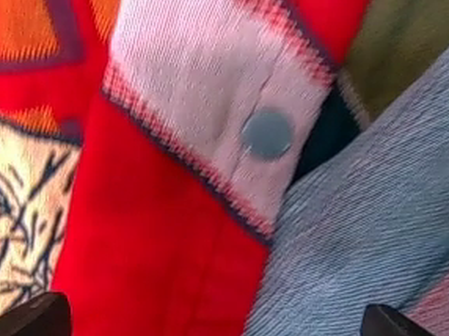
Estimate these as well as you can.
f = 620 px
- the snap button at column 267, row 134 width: 0.5 in.
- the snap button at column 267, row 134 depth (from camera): 6.8 in.
